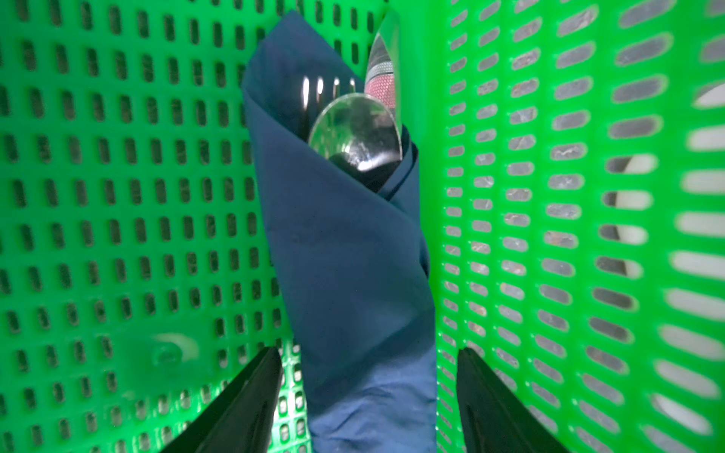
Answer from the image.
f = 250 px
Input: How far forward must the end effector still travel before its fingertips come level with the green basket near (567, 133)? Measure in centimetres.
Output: 0.9 centimetres.
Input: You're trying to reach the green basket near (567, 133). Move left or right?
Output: Right.
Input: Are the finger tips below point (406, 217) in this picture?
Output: Yes.
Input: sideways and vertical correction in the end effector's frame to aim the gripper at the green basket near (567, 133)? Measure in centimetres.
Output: Right by 5.5 centimetres and up by 7.6 centimetres.
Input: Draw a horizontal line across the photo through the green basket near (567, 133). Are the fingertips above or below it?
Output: Below.
